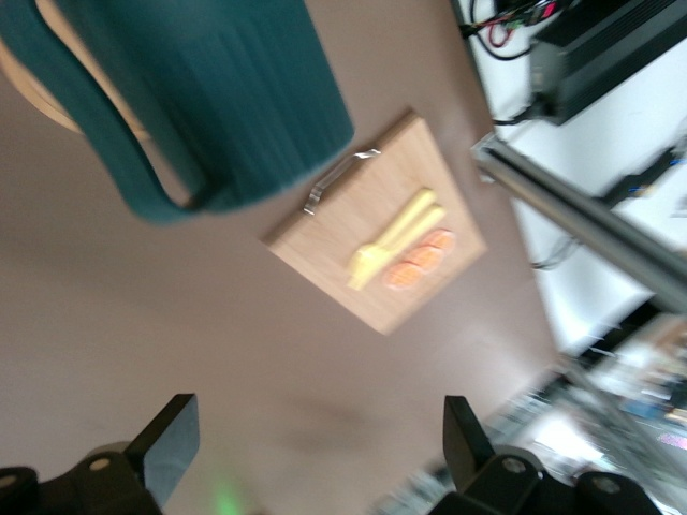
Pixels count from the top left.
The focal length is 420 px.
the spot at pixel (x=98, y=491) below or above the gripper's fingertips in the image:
below
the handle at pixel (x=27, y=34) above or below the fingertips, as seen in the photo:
above
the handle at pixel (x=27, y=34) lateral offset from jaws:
left 10.7 centimeters
